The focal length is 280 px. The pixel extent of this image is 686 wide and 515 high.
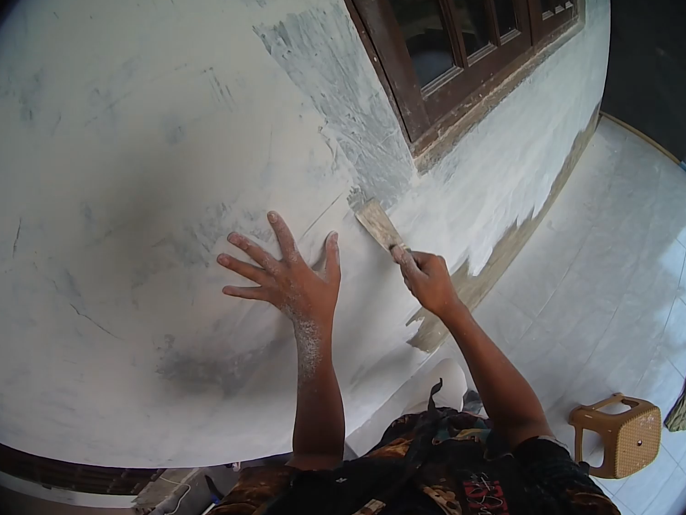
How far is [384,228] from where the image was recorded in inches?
16.04

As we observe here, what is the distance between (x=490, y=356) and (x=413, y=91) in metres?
0.41

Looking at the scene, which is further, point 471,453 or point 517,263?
point 517,263

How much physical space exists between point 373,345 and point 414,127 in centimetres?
58.1

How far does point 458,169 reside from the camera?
48.4 centimetres

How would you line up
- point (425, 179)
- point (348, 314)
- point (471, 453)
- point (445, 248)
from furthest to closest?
point (445, 248) > point (348, 314) > point (425, 179) > point (471, 453)

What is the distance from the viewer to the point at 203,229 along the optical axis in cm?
26.6

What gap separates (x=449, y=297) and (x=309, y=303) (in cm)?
20.1

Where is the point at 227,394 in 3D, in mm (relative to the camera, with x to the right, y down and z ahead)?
(-222, 254, 453)

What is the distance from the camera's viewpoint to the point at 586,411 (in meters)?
0.77

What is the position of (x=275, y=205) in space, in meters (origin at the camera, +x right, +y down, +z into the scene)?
(-0.077, -0.059, 0.308)

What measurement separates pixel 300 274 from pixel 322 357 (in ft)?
0.38

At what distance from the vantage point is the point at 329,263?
14.70 inches

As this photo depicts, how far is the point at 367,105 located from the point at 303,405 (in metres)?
0.41

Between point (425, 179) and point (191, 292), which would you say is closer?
point (191, 292)

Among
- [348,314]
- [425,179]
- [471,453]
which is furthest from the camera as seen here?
[348,314]

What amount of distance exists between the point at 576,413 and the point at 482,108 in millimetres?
1398

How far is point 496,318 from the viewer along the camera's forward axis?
51.71 inches

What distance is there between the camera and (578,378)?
934mm

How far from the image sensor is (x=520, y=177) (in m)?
0.74

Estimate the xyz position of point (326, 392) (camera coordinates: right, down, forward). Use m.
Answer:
(-0.026, 0.190, 0.366)

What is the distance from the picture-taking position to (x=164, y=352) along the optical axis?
313 millimetres
